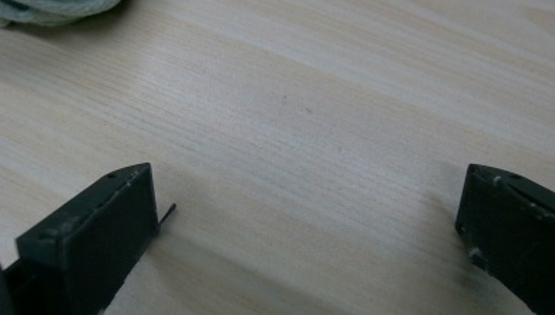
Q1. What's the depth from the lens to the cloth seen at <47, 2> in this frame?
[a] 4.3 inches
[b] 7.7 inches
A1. a

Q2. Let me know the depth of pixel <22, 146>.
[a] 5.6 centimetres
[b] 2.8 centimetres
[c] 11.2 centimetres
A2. c

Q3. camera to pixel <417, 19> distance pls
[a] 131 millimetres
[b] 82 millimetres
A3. a

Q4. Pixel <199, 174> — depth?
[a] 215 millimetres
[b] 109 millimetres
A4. b

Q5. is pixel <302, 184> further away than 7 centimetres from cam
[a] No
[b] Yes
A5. b

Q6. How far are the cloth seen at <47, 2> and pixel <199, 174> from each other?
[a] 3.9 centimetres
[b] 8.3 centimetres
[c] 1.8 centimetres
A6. b

